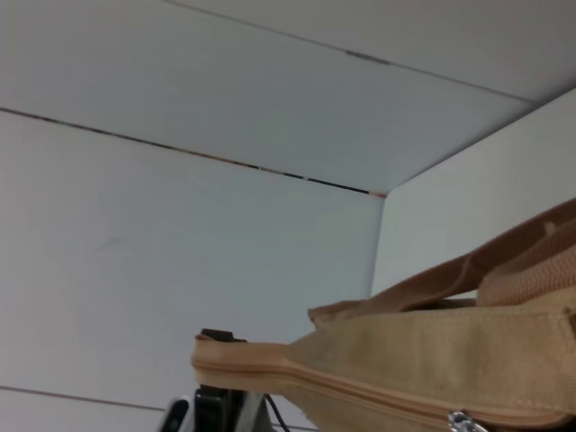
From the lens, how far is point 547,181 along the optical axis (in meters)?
0.527

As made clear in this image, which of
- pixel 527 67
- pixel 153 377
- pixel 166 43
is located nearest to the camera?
pixel 527 67

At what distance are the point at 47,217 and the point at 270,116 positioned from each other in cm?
38.3

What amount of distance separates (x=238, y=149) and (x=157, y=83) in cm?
19.9

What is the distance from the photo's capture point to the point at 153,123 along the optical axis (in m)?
0.801

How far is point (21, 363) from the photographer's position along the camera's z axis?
31.09 inches

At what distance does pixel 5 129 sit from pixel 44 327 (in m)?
0.304

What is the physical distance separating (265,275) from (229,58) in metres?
0.397

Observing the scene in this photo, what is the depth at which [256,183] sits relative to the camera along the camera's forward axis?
904mm

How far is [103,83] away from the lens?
0.702m

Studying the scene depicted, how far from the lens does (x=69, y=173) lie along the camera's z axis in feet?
2.772

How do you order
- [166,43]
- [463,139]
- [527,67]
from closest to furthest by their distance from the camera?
[527,67] < [166,43] < [463,139]

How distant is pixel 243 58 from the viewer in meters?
0.589

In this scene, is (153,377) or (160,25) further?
(153,377)

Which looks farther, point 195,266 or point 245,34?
point 195,266

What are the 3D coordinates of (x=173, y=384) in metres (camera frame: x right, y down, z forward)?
(-0.182, 0.254, 0.828)

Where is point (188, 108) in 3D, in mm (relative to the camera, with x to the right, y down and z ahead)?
(-141, -145, 732)

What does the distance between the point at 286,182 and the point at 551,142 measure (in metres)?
0.462

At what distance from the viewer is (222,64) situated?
607 mm

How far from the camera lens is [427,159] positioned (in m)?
0.769

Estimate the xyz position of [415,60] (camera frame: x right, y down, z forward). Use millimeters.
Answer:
(119, -154, 540)

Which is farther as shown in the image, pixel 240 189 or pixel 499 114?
pixel 240 189

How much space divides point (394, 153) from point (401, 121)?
0.099 metres
